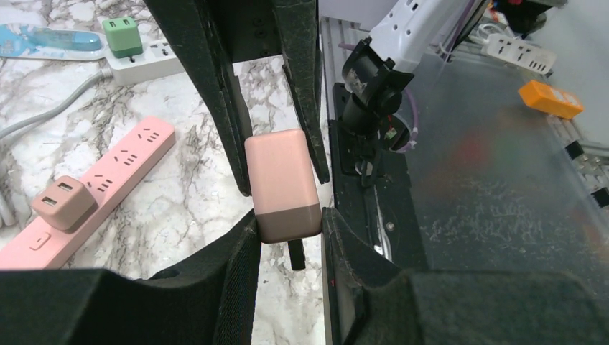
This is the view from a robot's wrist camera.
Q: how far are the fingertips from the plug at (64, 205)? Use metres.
Around 0.259 metres
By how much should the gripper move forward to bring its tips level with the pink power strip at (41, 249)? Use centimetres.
Around 5.9 centimetres
